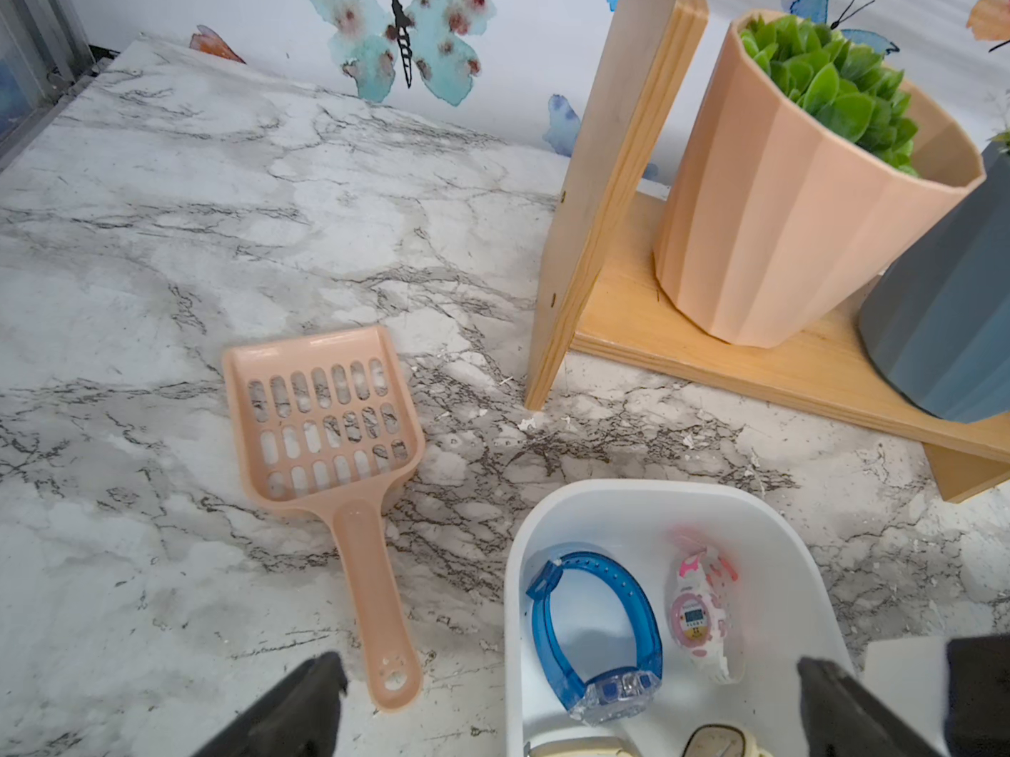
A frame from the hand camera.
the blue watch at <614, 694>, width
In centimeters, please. A grasp on the blue watch at <614, 694> requires a jaw opening of about 6.5 cm.
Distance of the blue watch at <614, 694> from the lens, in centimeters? The distance from the camera to the blue watch at <614, 694> comes out to 21.5 cm.
